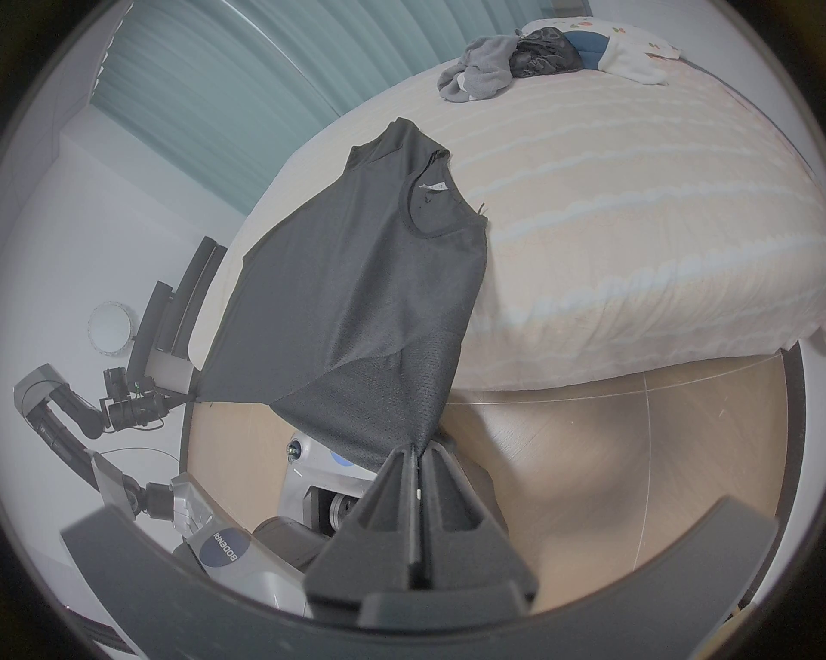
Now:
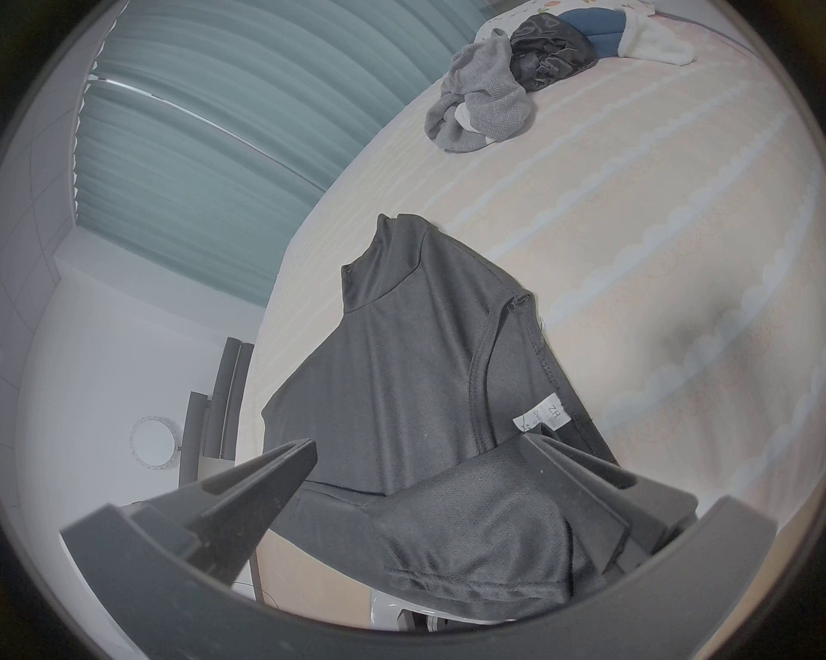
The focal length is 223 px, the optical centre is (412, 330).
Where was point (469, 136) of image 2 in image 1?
[461, 93]
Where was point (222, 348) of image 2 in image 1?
[196, 246]
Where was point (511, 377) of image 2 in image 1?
[426, 186]
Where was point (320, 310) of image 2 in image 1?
[318, 185]
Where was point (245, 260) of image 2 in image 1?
[242, 162]
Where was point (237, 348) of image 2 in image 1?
[211, 248]
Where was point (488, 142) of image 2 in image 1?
[470, 99]
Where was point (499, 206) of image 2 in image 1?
[455, 128]
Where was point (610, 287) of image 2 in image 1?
[487, 155]
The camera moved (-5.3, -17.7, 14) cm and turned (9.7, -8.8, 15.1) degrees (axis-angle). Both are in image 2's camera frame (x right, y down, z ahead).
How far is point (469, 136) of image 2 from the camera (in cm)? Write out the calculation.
In image 1: (461, 93)
Lens distortion: too large to triangulate
Depth by eye ≈ 25.9 cm
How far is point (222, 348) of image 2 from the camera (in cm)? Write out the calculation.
In image 1: (196, 246)
Lens distortion: too large to triangulate
Depth by eye ≈ 188.8 cm
